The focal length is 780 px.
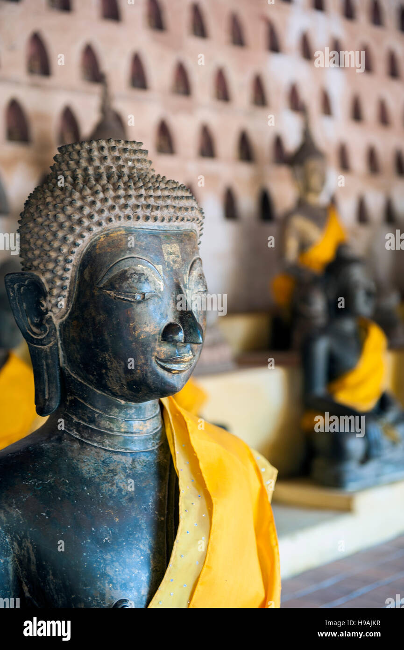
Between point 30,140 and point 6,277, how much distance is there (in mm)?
4143

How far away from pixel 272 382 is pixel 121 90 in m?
2.72

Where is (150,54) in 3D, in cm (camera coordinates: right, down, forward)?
(-40, -209, 605)

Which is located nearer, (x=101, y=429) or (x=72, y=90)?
(x=101, y=429)

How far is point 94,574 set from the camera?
1.37 meters

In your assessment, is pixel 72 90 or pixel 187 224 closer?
pixel 187 224

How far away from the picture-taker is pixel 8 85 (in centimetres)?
521

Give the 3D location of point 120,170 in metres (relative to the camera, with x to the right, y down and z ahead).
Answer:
(-0.16, -0.30, 1.50)

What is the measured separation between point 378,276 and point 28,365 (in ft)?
18.6

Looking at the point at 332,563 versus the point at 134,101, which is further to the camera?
the point at 134,101

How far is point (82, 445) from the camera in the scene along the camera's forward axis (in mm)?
1476

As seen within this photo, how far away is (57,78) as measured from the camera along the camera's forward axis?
550 centimetres

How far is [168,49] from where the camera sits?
619 centimetres

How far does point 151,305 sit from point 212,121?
537 cm

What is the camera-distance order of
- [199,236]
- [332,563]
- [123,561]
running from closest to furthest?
[123,561], [199,236], [332,563]

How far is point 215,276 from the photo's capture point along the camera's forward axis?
253 inches

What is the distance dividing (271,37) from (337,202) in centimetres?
162

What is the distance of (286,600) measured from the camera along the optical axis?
310 centimetres

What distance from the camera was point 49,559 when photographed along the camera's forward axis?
4.48 feet

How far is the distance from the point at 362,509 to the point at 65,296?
110 inches

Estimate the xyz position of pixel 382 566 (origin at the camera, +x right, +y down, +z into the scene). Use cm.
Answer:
(81, 108, 350)

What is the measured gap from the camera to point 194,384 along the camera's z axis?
148 inches

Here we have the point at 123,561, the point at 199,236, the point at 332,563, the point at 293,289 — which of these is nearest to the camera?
the point at 123,561
